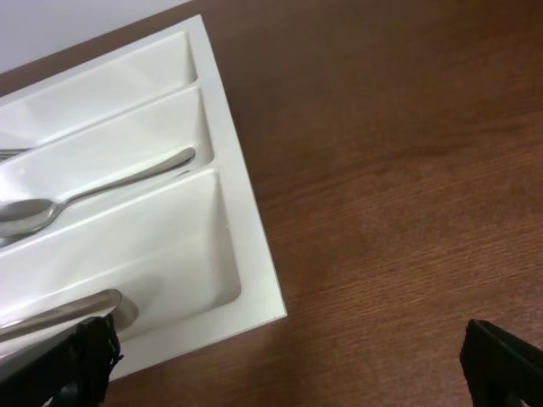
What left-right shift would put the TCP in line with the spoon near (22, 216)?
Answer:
My estimate is 223 mm to the left.
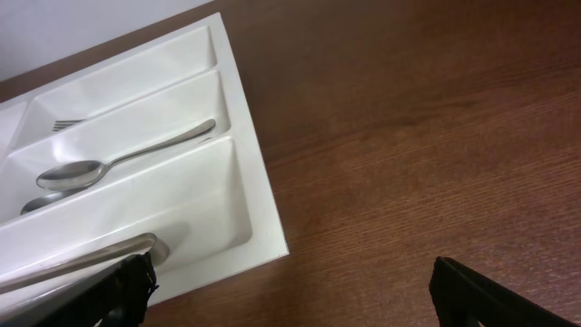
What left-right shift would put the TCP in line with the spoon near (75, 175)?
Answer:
My estimate is 225 mm to the left.
